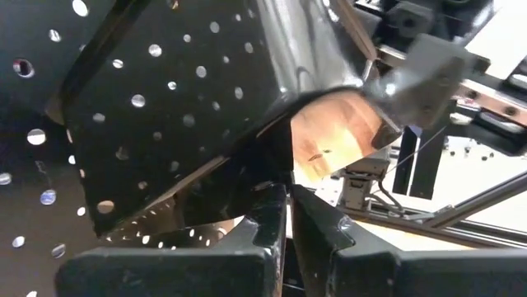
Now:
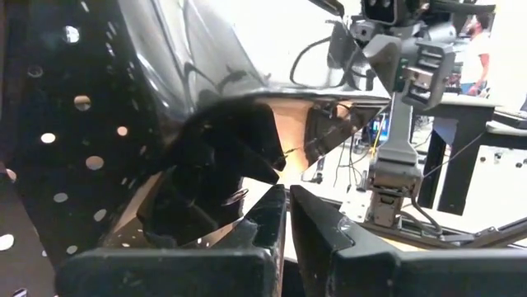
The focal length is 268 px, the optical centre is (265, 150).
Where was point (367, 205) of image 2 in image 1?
[340, 190]
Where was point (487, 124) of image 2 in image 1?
[450, 116]
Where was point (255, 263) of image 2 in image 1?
on the gripper
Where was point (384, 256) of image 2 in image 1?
on the gripper
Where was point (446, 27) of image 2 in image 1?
hidden
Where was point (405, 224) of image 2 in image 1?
[374, 207]
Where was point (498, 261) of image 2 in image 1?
on the gripper
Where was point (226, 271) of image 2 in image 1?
on the gripper
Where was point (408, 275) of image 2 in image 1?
on the gripper
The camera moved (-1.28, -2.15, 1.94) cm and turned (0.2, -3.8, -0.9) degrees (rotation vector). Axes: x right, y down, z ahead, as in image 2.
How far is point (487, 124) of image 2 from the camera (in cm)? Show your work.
Same point in image 1: (450, 116)
Lens distortion: small
With the camera's turn undone = (450, 116) rotated by (-0.2, 3.8, 0.9) degrees = (478, 118)
Shift in x = 478 - 487 = -9 px, too small to triangulate
Depth by eye ≈ 88.9 cm
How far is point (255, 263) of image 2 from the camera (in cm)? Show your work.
Same point in image 1: it moves with the camera, so can't triangulate
Depth by eye ≈ 3.4 cm
